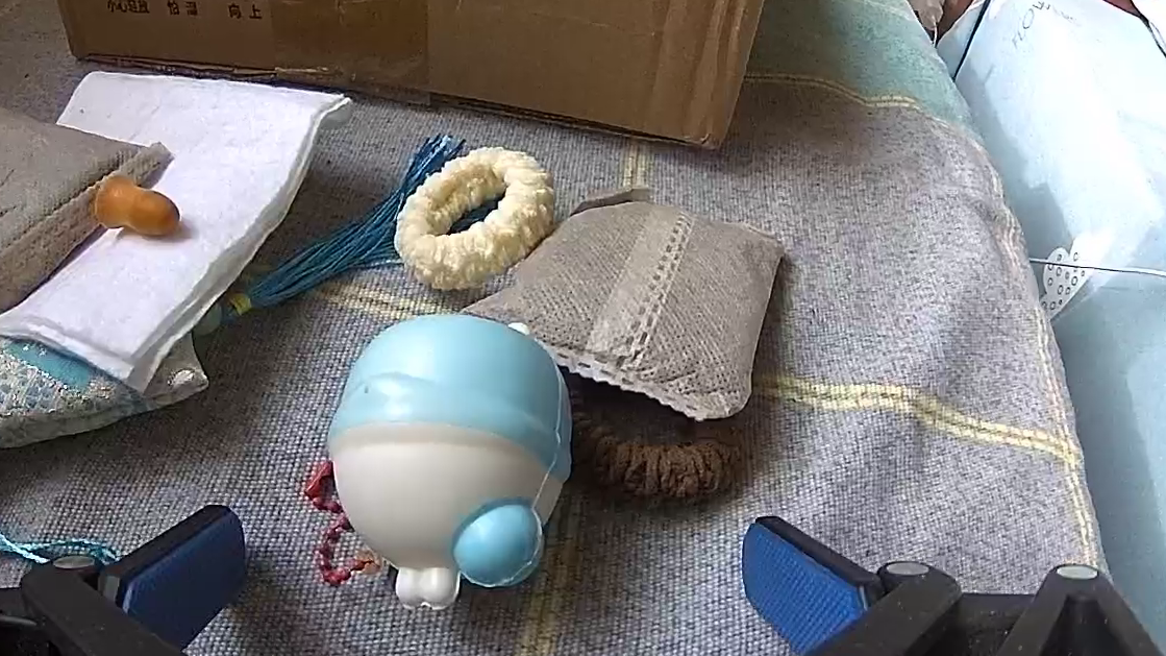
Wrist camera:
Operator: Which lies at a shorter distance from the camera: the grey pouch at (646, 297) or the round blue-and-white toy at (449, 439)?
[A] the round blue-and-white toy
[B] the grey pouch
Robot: A
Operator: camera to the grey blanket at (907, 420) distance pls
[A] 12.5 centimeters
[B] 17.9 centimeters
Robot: B
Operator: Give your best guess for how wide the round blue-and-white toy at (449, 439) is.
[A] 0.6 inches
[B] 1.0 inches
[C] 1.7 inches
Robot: C
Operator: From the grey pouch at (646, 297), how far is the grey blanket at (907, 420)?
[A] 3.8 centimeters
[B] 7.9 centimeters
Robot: B
